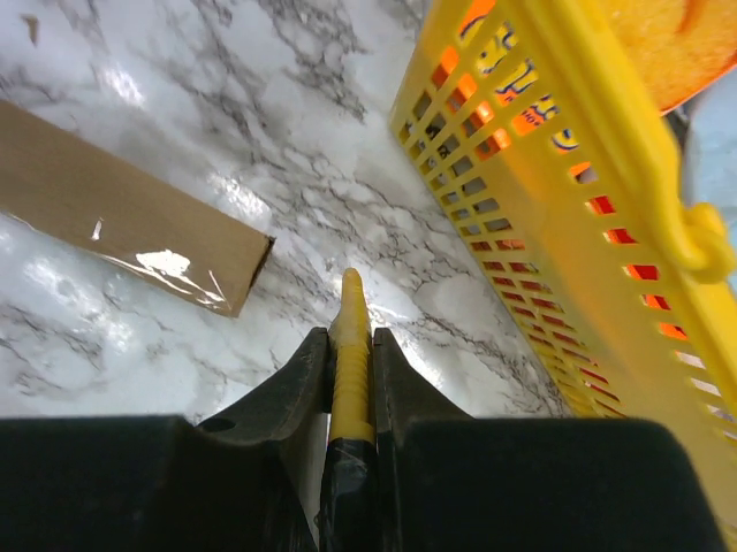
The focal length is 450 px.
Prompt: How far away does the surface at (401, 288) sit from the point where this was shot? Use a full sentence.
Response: The distance between the camera and the surface at (401, 288) comes out to 37.0 centimetres.

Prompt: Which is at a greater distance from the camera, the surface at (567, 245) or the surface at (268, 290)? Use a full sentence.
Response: In terms of distance to the camera, between the surface at (567, 245) and the surface at (268, 290) the larger belongs to the surface at (268, 290).

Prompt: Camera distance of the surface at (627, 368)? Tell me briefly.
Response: The camera depth at the surface at (627, 368) is 25.2 centimetres.

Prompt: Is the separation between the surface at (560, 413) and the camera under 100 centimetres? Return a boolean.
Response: True

